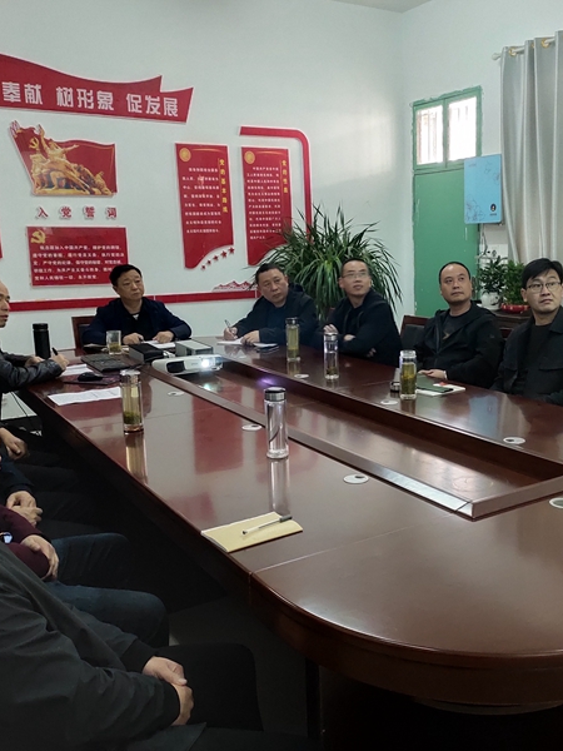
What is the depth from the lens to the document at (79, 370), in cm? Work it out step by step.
Edges: (61, 373), (92, 369)
Actual size across the view ≈ 16.4 cm
Size in pixels = √((92 − 61)² + (373 − 369)²) = 31 px
Focal length ≈ 670 px
Depth = focal length × actual size ÷ size in pixels = 670 × 16.4 ÷ 31 = 354.5 cm
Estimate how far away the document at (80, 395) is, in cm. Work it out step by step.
Edges: (51, 400), (120, 391)
Actual size across the view ≈ 32.2 cm
Size in pixels = √((120 − 51)² + (400 − 391)²) = 70 px
Depth = focal length × actual size ÷ size in pixels = 670 × 32.2 ÷ 70 = 308.2 cm
